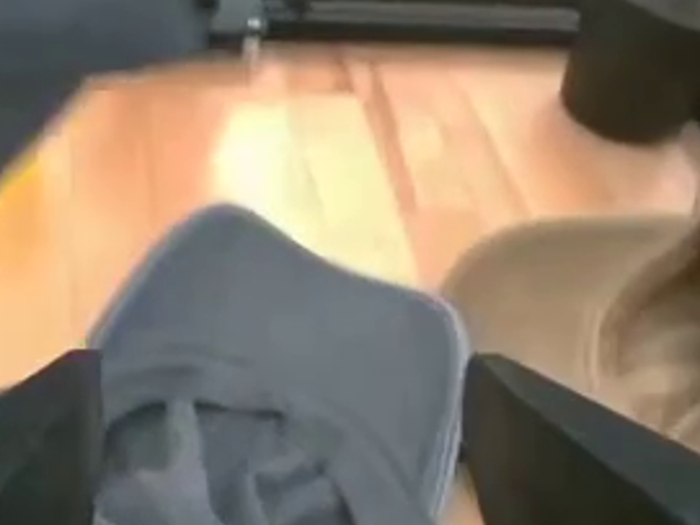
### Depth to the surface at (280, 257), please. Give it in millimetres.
approx. 412 millimeters

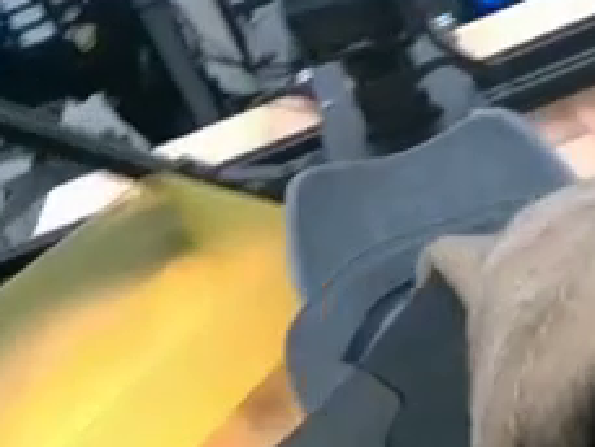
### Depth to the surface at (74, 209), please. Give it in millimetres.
approx. 768 millimeters

